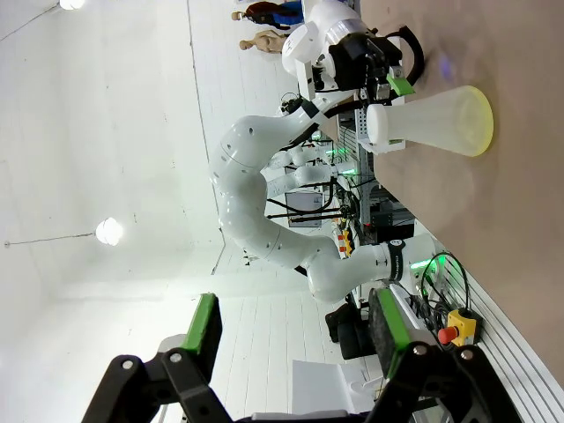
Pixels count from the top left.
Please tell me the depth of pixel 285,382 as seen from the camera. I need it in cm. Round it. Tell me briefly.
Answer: 255 cm from the camera.
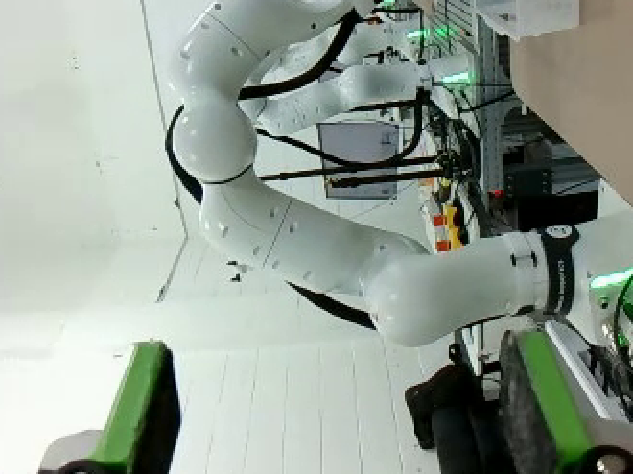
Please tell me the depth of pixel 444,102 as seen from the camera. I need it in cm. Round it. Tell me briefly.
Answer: 231 cm from the camera.
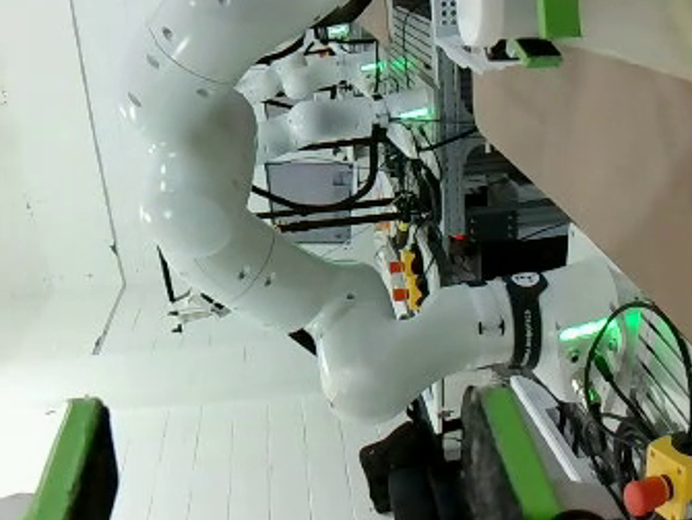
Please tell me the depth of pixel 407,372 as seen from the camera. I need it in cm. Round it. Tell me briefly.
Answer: 88 cm from the camera.
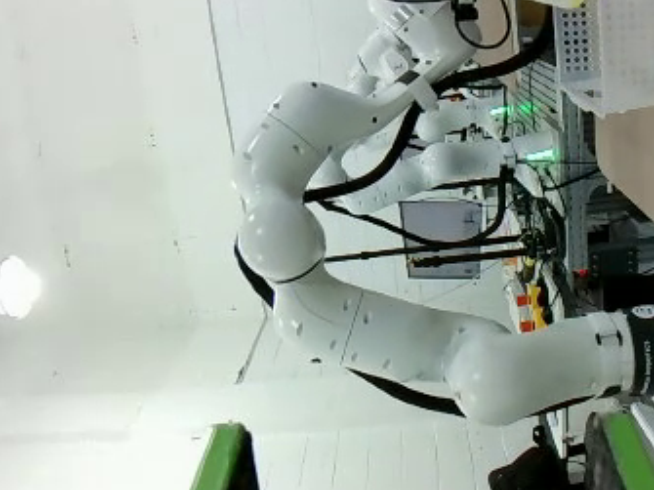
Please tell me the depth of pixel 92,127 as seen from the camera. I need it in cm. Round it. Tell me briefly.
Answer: 435 cm from the camera.
